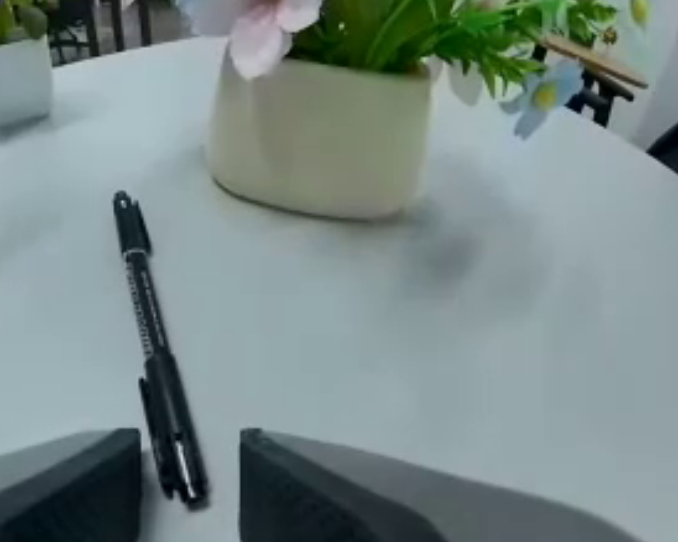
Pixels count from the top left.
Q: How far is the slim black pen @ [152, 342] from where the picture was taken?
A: Approximately 0.121 metres.
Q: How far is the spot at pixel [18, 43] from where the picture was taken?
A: Approximately 0.170 metres.
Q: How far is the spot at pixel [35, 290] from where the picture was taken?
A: Approximately 0.122 metres.
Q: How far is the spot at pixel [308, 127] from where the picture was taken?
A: Approximately 0.171 metres.
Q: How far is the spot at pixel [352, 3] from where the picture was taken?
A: Approximately 0.142 metres.
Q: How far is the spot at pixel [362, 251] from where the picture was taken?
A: Approximately 0.194 metres.
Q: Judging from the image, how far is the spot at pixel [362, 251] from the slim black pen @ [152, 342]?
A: Roughly 0.112 metres in a straight line.
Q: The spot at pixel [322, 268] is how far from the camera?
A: Somewhere near 0.177 metres.
